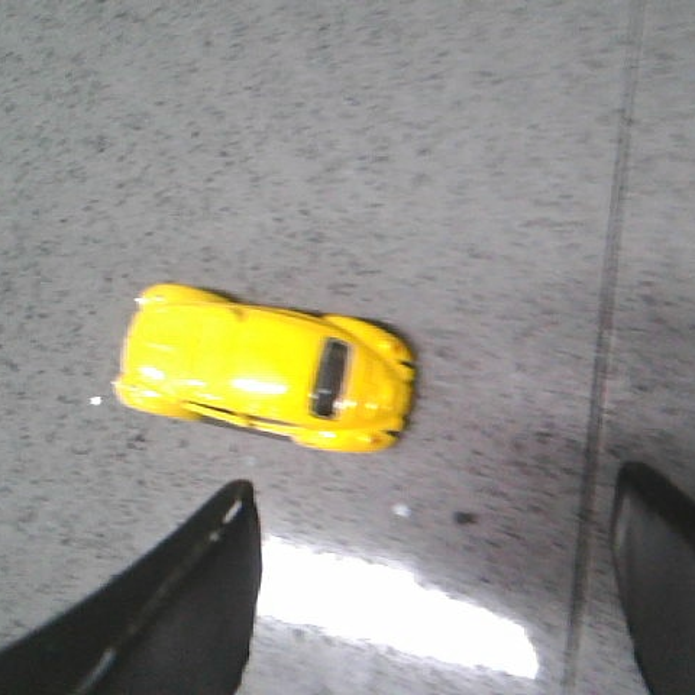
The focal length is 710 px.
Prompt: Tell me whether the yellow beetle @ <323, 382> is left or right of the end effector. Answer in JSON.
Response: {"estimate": "left"}

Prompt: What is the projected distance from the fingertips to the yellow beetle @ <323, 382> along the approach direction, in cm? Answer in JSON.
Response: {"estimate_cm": 11.4}

